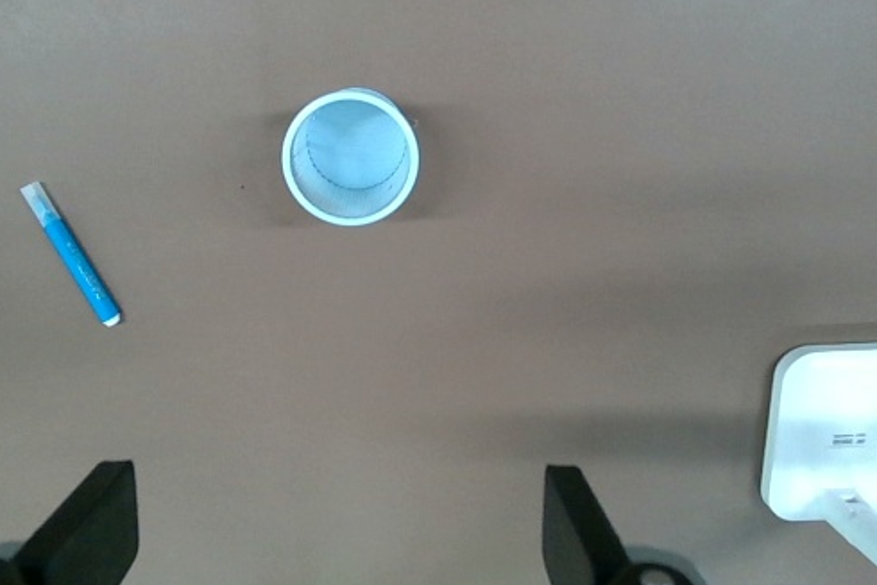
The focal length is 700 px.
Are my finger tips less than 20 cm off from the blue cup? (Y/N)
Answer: N
